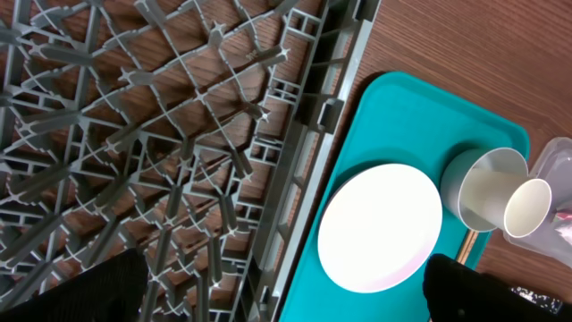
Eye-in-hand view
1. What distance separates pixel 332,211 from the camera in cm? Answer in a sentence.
Looking through the camera, pixel 332,211 is about 36.9 centimetres away.
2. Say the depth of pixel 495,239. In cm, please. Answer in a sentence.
Pixel 495,239 appears at a camera distance of 48.6 centimetres.
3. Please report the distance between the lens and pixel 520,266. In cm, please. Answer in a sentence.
Pixel 520,266 lies at roughly 52.1 centimetres from the camera.
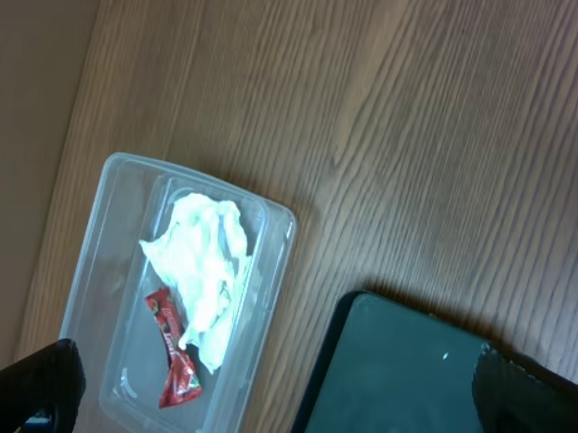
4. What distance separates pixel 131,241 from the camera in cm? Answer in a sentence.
Looking through the camera, pixel 131,241 is about 48.5 centimetres away.
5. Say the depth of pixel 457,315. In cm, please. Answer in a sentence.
Pixel 457,315 appears at a camera distance of 39.6 centimetres.
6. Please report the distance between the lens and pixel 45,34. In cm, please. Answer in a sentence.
Pixel 45,34 lies at roughly 49.4 centimetres from the camera.
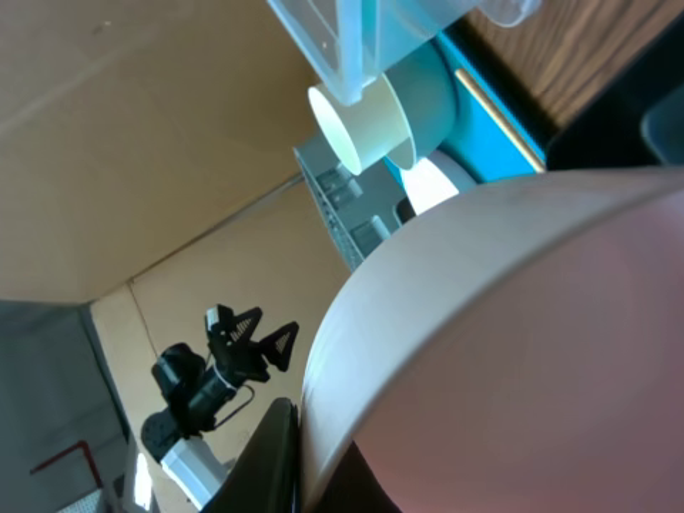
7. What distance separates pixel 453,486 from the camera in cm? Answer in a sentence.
Looking through the camera, pixel 453,486 is about 13.5 centimetres away.
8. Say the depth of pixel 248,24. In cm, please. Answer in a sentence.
Pixel 248,24 appears at a camera distance of 59.6 centimetres.
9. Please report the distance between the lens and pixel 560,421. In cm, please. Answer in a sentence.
Pixel 560,421 lies at roughly 13.9 centimetres from the camera.
